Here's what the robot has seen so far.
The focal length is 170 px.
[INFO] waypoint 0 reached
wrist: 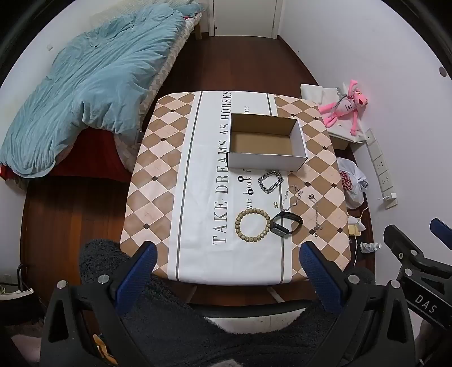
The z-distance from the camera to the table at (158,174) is 40.7 cm.
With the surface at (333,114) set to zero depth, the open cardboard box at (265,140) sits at -35.6 cm.
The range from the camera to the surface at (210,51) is 141.1 cm.
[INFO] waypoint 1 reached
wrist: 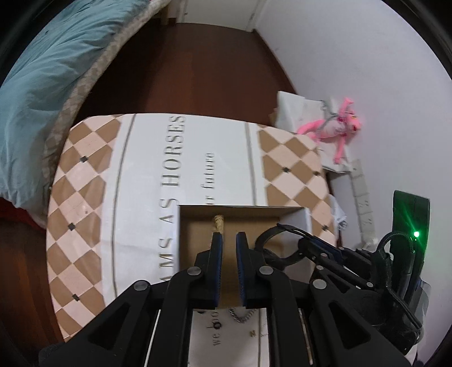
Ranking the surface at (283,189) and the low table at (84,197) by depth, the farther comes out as the surface at (283,189).
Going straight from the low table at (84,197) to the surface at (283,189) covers 34.7 cm.
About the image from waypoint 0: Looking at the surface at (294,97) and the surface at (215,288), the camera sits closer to the surface at (215,288).
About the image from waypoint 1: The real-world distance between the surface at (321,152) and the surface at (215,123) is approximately 63.4 cm.
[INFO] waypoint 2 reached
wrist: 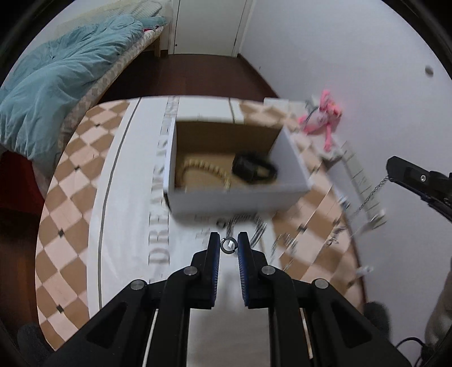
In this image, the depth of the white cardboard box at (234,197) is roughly 19.7 cm.
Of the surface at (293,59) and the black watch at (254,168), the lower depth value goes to the black watch at (254,168).
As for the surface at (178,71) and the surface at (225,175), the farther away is the surface at (178,71).
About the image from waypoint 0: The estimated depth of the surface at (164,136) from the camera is 44.9 cm.
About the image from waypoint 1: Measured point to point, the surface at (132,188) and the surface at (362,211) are 88.2 cm apart.
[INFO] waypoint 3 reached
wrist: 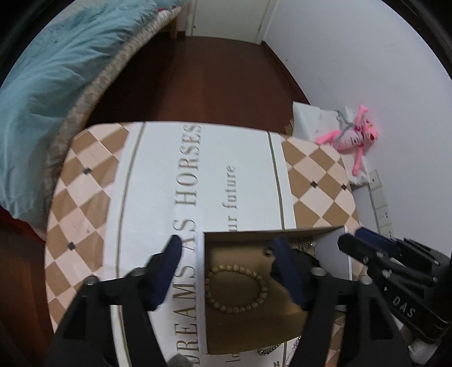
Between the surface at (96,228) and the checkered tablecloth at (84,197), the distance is 5.3 cm.
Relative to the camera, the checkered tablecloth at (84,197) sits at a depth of 19.2 cm.
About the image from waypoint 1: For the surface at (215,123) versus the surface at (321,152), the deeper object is the surface at (321,152).
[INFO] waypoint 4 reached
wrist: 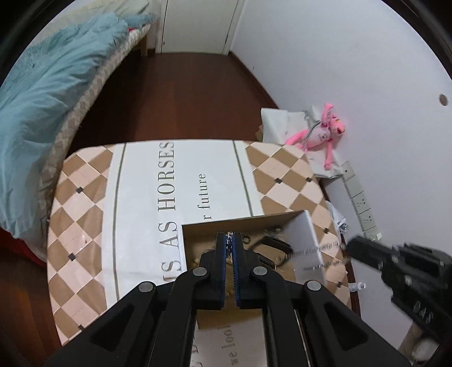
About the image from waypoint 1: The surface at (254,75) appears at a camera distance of 110.0 cm.
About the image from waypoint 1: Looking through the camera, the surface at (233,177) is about 28.8 cm away.
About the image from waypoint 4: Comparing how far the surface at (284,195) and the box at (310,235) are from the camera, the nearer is the box at (310,235).
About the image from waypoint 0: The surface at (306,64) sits 119.9 cm from the camera.
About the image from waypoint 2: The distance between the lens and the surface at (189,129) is 24.0 cm.
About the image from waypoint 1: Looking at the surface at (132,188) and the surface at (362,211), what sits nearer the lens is the surface at (132,188).
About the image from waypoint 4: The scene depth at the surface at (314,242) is 21.0 cm.
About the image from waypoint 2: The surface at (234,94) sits 123.8 cm from the camera.
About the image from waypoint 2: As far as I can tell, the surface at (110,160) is 24.5 cm from the camera.
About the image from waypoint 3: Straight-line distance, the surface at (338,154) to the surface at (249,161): 23.0 cm.
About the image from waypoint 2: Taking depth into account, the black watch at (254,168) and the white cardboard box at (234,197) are 7.3 cm apart.
